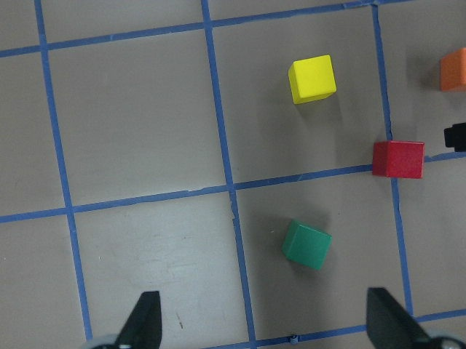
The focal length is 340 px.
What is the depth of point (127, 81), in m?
0.491
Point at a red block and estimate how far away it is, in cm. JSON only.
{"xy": [398, 159], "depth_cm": 45.1}
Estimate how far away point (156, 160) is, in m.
0.495
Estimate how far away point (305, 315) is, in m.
0.505
